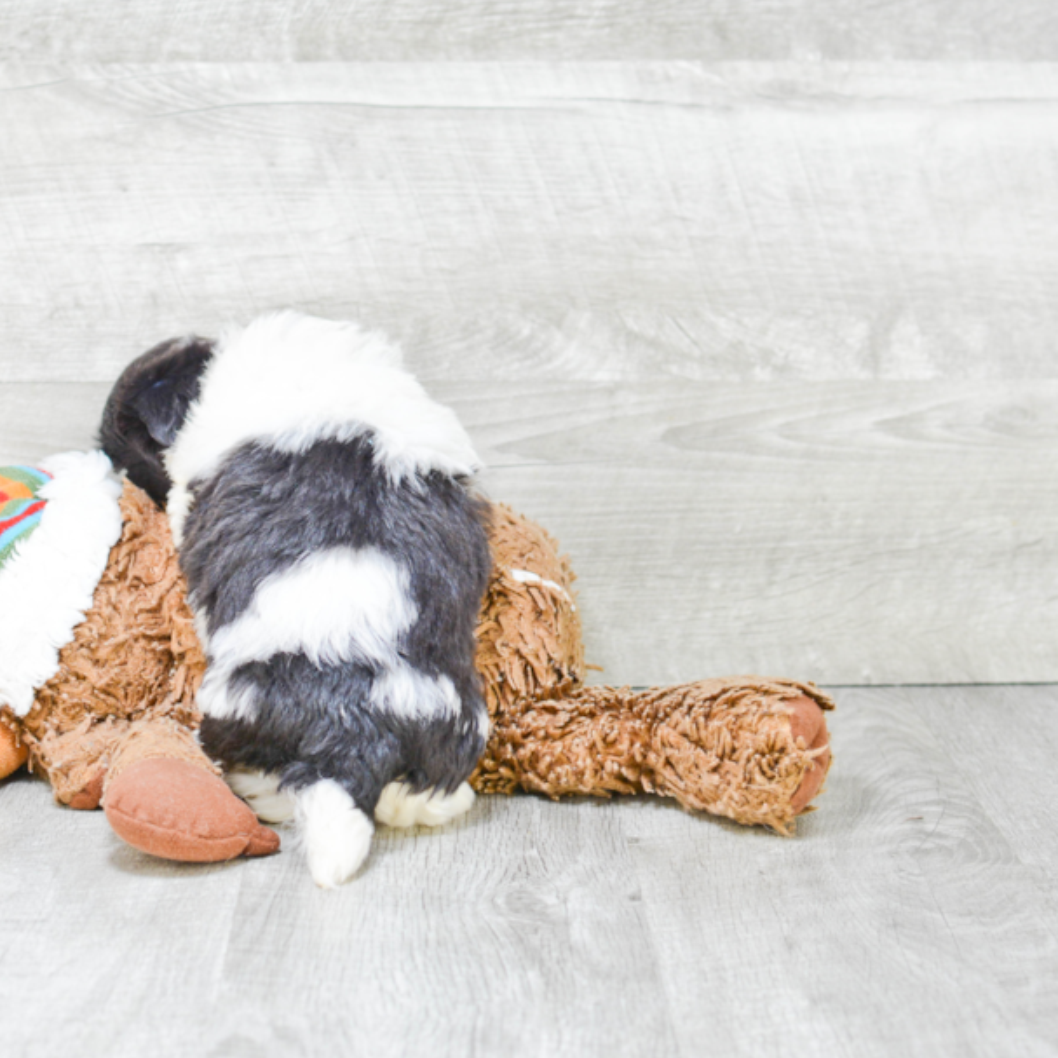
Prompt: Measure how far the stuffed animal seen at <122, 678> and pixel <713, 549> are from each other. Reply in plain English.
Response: Straight-line distance, the stuffed animal seen at <122, 678> to pixel <713, 549>: 276mm.

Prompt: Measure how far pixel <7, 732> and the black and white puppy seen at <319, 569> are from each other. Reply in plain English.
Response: Straight-line distance, pixel <7, 732> to the black and white puppy seen at <319, 569>: 162mm.

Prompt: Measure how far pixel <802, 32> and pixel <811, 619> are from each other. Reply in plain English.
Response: Straight-line distance, pixel <802, 32> to pixel <811, 619>: 259mm.

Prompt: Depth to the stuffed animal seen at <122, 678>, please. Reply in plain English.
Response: The picture puts the stuffed animal seen at <122, 678> at a depth of 828mm.

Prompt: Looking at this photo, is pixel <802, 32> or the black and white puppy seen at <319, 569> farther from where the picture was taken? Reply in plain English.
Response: Comparing pixel <802, 32> with the black and white puppy seen at <319, 569>, the object at greater depth is pixel <802, 32>.

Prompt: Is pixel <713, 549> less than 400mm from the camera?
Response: No

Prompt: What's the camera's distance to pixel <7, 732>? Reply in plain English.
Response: Looking through the camera, pixel <7, 732> is about 836mm away.

